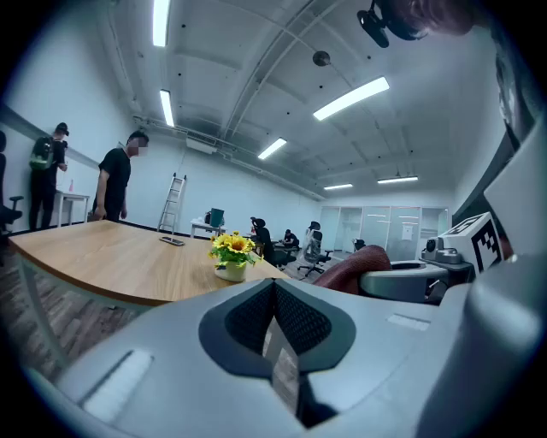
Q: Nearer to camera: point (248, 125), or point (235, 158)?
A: point (248, 125)
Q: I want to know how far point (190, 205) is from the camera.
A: 3.83 m
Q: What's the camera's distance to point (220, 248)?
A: 0.43 m
